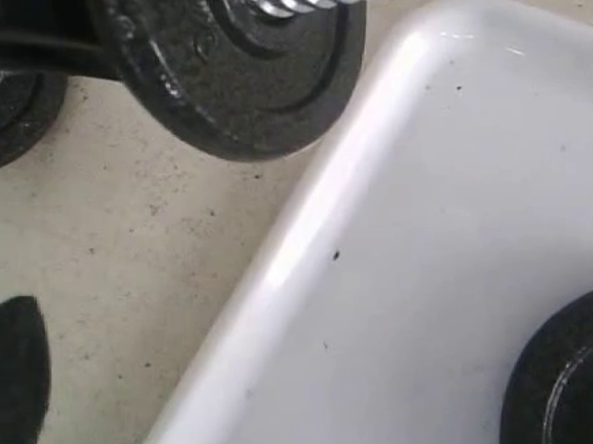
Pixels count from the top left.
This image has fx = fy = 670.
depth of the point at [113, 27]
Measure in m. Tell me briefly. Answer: Approximately 0.120 meters.
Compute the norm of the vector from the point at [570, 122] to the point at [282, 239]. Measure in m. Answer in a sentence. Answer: It's about 0.102 meters.
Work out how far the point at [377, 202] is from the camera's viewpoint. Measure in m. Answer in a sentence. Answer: The depth is 0.225 meters.
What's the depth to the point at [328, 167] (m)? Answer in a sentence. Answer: The depth is 0.228 meters.
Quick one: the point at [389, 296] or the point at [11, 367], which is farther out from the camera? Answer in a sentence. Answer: I think the point at [389, 296].
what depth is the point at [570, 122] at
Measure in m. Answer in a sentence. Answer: It's roughly 0.214 meters from the lens.
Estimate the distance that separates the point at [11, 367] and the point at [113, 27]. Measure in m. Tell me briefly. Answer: approx 0.060 meters
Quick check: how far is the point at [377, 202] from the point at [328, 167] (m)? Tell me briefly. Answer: Best guess: 0.021 meters.
